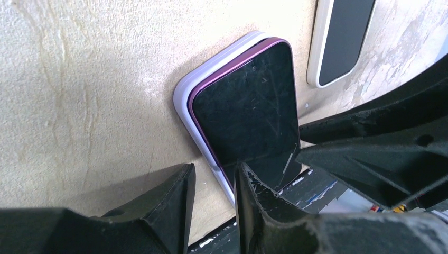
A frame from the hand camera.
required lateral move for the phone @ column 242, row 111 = right
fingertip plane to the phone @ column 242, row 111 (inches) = 0.7
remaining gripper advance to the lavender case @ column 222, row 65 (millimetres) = 26
